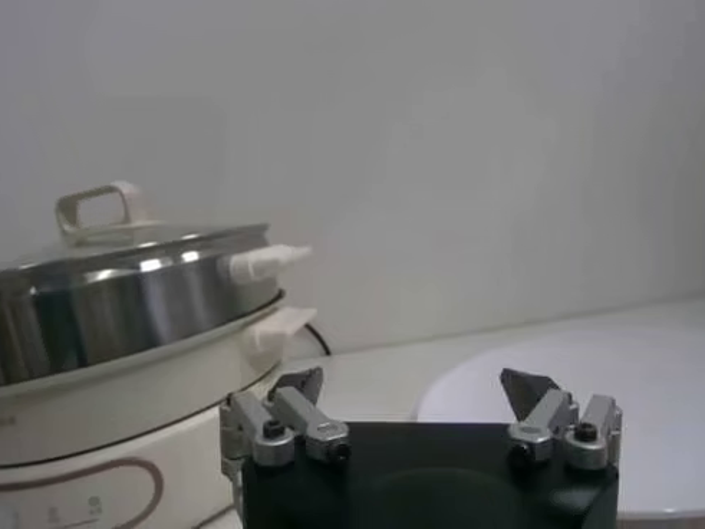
the point at (529, 84) distance from viewpoint:
23.7 inches
the point at (586, 204) distance from viewpoint:
24.9 inches
the point at (243, 130) distance from viewpoint:
25.8 inches
the point at (259, 65) distance from viewpoint:
25.0 inches
the point at (453, 209) distance from viewpoint:
25.6 inches
the point at (553, 312) distance from viewpoint:
26.5 inches
the point at (488, 105) camera distance:
24.1 inches
